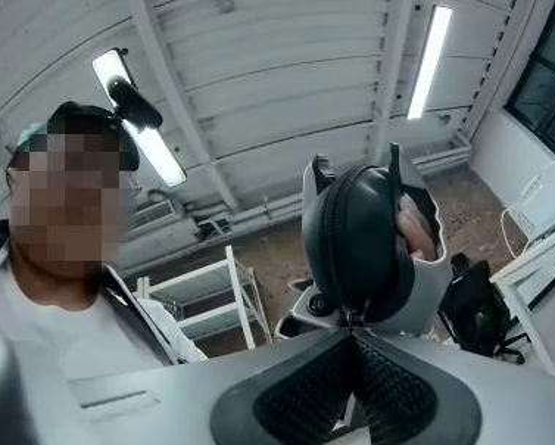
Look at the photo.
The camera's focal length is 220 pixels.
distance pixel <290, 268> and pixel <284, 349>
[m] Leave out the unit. 2.60
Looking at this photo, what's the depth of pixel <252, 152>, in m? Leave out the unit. 2.46
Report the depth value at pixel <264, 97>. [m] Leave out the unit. 2.03
